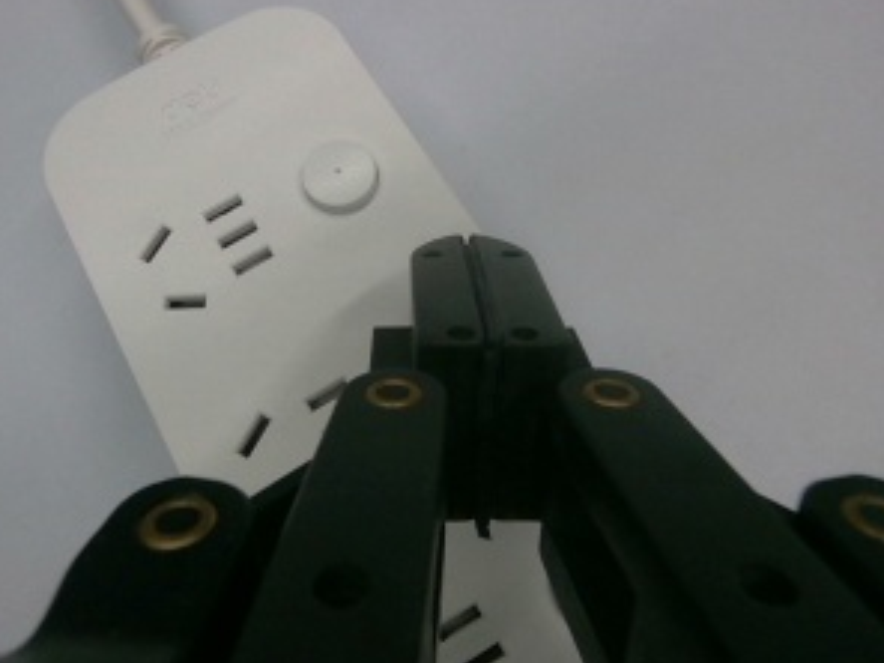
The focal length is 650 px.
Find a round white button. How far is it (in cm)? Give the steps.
Pixel: (338, 168)
Edges: (303, 177), (377, 177)
Size in pixels = 377 - 303 = 74 px
Physical size: about 1.5 cm
Depth = focal length * physical size / size in pixels = 650 * 1.5 / 74 = 13.2 cm
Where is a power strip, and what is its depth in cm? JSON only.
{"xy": [252, 195], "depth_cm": 12.7}
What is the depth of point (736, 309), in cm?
14.5
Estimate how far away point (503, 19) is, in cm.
17.3
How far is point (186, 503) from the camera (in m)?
0.063
